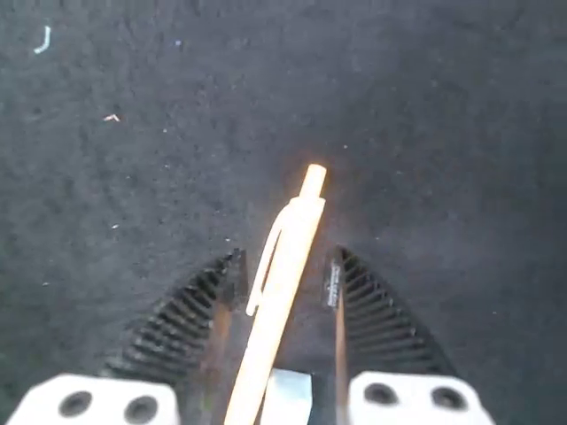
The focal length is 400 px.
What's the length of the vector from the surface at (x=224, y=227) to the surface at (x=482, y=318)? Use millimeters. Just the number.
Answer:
98
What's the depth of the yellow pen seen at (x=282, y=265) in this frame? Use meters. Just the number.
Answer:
0.123
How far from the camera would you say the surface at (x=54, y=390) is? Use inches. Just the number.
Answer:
2.9
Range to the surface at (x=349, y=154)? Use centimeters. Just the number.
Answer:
13.0
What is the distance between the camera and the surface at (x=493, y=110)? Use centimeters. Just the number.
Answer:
12.3
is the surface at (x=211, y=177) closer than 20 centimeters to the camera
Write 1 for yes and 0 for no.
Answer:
1
